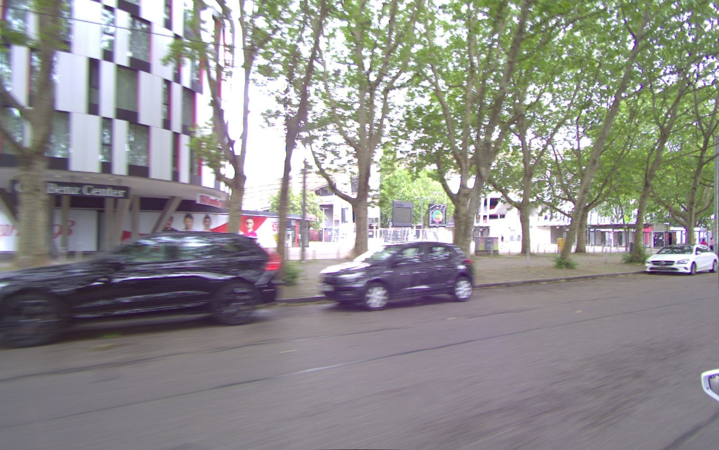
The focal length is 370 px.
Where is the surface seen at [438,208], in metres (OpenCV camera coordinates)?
(9.53, -2.32, 45.98)

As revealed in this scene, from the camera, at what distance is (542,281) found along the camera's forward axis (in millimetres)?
13522

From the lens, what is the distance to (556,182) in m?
39.9

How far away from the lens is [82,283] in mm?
5428

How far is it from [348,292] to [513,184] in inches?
1158

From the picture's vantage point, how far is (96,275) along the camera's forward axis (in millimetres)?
5723

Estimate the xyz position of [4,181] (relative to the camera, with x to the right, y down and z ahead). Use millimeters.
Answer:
(-22894, -2825, 23585)

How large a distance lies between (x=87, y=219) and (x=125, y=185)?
10472mm

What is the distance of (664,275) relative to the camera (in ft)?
48.9

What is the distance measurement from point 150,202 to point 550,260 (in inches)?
1205

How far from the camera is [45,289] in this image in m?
5.57

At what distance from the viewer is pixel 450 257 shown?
9.23 metres

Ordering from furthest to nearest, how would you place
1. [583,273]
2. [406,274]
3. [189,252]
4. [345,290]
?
[583,273] → [406,274] → [345,290] → [189,252]

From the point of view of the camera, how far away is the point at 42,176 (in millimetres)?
13824

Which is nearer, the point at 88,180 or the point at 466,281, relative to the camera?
the point at 466,281

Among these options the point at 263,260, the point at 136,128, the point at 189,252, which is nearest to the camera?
the point at 189,252

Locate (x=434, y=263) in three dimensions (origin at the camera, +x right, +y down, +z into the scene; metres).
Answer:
(1.78, 0.84, 9.03)

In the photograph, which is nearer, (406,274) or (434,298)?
(406,274)

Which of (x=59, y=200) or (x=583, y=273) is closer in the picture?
(x=583, y=273)

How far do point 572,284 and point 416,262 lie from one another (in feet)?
21.4

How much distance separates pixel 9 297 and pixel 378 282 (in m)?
6.11

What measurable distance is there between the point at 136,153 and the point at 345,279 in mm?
20056

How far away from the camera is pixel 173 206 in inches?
1172
